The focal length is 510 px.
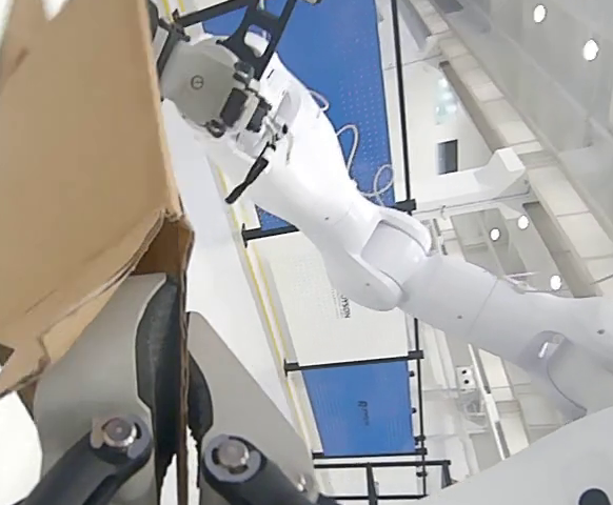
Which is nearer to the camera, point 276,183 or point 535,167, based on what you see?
point 276,183

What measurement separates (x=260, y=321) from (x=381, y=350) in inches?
44.06

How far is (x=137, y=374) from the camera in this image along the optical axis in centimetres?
9.5

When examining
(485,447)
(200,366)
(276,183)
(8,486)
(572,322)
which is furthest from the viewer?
(485,447)

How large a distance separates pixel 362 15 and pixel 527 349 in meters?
2.66

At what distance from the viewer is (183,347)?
10.9 cm

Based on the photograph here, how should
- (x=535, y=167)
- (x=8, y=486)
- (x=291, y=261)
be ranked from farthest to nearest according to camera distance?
(x=535, y=167) → (x=291, y=261) → (x=8, y=486)

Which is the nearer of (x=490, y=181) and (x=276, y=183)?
(x=276, y=183)

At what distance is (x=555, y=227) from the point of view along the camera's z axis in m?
5.69

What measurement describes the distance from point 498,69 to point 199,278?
5.24 meters

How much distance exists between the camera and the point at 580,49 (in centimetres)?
566.1

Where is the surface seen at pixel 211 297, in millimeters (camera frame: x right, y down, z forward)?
(-521, 243, 2785)

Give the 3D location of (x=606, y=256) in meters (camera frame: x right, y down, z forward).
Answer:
(2.738, 0.059, 5.367)

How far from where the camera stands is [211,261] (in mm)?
2924

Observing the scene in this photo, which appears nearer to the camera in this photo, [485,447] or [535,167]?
[485,447]

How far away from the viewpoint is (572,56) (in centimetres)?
580.1

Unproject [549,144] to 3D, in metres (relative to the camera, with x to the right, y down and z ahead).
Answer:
(2.507, -1.108, 6.148)

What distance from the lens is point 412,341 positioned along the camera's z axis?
13.992ft

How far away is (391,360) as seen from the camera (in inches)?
165.72

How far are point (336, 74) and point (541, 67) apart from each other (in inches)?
157.84

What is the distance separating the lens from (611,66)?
5353 mm

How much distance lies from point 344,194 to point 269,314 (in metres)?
3.52

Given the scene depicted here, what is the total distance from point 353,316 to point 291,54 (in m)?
2.00
